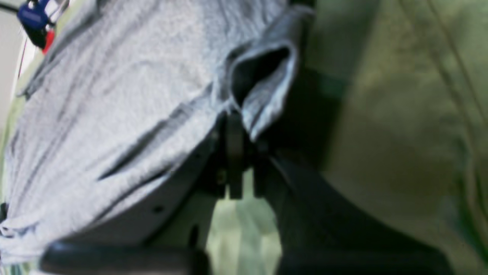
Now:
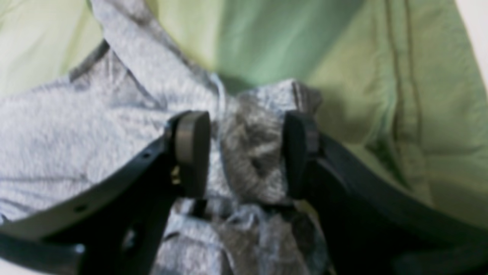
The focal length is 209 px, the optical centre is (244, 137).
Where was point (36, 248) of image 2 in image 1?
on the gripper
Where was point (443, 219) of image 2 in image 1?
on the gripper
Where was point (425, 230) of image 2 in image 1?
on the gripper
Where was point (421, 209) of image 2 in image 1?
on the gripper
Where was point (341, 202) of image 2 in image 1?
on the gripper
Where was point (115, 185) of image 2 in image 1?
on the gripper
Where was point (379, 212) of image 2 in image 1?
on the gripper
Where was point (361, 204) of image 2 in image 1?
on the gripper
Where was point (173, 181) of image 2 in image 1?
on the gripper
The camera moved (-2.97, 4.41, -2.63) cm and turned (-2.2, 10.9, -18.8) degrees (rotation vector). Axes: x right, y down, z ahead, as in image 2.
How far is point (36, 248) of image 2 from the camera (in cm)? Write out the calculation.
In image 1: it moves with the camera, so can't triangulate
Depth by eye ≈ 4.1 cm
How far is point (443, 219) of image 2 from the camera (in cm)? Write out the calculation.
In image 1: it moves with the camera, so can't triangulate
Depth by eye ≈ 4.9 cm
